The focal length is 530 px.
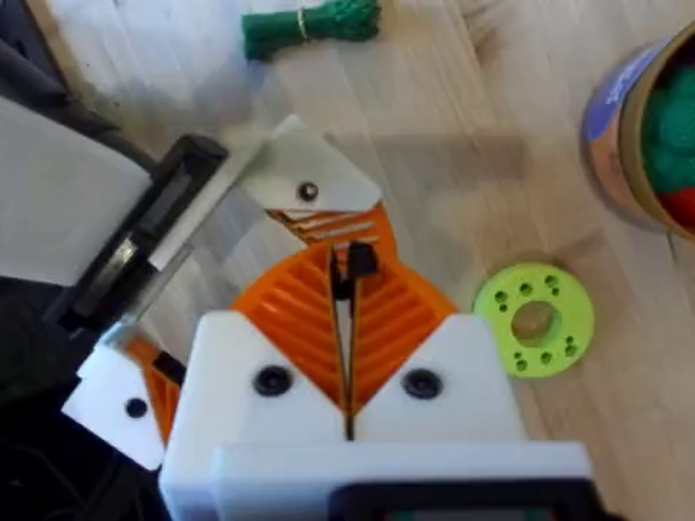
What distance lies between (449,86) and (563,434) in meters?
0.295

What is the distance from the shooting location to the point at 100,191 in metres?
0.192

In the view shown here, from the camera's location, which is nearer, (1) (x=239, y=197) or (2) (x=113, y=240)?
(2) (x=113, y=240)

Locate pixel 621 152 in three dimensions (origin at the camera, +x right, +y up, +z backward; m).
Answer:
(0.169, 0.067, -0.328)

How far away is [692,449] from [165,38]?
53.1cm

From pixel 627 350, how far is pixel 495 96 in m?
0.228

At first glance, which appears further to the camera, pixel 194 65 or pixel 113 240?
pixel 194 65

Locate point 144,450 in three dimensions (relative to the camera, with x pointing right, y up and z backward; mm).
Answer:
(-96, -90, -249)

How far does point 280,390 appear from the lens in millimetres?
118

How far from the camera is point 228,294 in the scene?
42.3 cm

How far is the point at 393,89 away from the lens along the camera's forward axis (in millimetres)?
398

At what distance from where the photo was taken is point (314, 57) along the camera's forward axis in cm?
39.5

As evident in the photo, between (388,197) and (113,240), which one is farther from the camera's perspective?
(388,197)

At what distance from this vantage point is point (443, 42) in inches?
15.48

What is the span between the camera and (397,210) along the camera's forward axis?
41.3cm

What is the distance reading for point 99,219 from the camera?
198 mm

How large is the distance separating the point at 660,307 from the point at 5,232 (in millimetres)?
442

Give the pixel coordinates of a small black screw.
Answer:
[359, 261]
